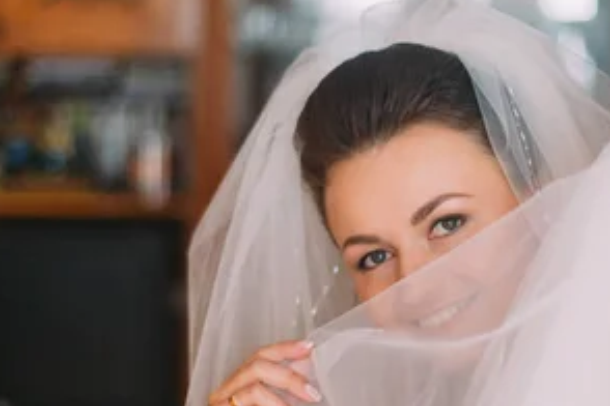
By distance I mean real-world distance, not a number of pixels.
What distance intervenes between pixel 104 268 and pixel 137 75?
44cm

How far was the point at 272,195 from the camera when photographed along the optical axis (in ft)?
4.13

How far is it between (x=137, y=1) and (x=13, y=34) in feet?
0.82

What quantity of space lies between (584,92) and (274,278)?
1.12ft

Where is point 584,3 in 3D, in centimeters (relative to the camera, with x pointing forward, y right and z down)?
(247, 53, -38)

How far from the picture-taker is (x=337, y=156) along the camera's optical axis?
1176 millimetres

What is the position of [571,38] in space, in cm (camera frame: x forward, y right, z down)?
(246, 50, -31)

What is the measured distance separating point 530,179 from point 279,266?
10.8 inches

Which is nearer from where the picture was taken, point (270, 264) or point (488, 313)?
point (488, 313)

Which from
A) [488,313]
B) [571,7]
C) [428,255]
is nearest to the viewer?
[488,313]

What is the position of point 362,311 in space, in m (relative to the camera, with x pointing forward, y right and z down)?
(0.93, 0.04, 0.08)

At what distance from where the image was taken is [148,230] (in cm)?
254

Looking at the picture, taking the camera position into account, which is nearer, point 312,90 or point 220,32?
point 312,90

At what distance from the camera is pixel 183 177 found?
2636mm

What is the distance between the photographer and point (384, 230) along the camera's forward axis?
3.70 feet

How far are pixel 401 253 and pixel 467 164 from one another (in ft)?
0.33

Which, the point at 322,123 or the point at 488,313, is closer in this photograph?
the point at 488,313

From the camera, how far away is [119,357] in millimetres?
2527

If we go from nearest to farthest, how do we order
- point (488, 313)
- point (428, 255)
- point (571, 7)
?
point (488, 313) → point (428, 255) → point (571, 7)

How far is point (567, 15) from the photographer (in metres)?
2.48

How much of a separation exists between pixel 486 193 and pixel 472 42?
0.49 feet

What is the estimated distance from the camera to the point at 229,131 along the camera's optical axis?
8.25ft

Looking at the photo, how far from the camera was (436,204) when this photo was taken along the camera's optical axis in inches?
44.4
